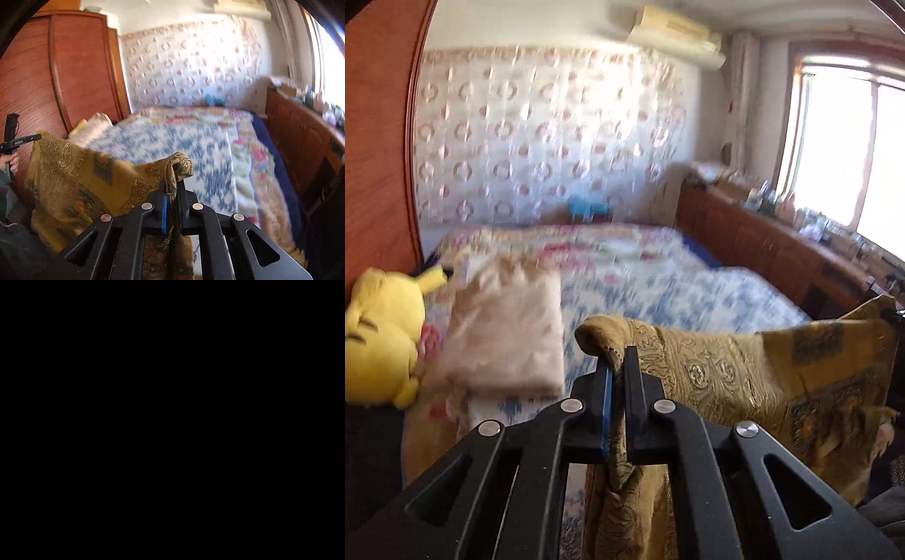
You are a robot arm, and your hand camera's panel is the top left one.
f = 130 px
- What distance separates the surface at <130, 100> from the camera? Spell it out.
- eighty-seven inches
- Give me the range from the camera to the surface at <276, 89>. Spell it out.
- forty-seven inches
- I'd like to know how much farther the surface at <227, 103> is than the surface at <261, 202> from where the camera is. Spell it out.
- fifty-four inches
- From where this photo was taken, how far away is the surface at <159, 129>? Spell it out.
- nineteen inches
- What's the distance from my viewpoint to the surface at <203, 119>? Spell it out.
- forty-five inches
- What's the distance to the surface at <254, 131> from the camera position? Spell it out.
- thirty-five inches
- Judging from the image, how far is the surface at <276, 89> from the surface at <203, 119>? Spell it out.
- forty-six inches
